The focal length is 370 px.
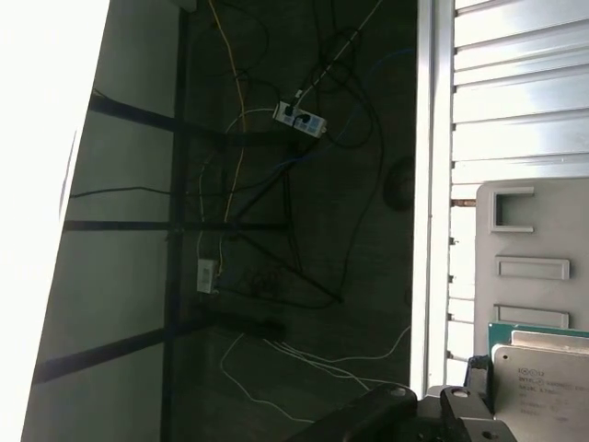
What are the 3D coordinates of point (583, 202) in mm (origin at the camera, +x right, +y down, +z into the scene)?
(223, -20, 277)

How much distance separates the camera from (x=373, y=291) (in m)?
1.07

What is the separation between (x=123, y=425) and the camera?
1429 mm

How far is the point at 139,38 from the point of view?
4.584 ft

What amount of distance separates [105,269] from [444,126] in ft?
4.35

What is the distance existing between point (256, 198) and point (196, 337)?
0.57 meters

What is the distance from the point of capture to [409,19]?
1.05 m

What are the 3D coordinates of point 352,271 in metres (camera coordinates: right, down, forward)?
(0.181, 0.130, 1.099)

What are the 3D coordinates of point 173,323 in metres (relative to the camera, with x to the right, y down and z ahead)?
(-0.453, 0.363, 1.382)

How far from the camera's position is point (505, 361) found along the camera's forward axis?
12.6 cm

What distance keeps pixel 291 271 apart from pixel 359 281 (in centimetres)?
22.6

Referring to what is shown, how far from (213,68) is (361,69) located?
593 mm

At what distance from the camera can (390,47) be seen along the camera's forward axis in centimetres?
106.5

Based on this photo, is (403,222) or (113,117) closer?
(403,222)

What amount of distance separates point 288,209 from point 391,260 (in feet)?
1.19

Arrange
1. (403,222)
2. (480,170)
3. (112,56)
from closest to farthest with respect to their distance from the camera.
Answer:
1. (480,170)
2. (403,222)
3. (112,56)

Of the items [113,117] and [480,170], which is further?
[113,117]

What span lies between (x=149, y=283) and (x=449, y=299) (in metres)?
1.40

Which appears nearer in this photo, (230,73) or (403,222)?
(403,222)

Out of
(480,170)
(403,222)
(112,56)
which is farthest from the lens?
(112,56)

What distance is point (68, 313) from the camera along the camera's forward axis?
1212mm

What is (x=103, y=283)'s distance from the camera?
4.356ft

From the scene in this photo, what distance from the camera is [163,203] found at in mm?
1531
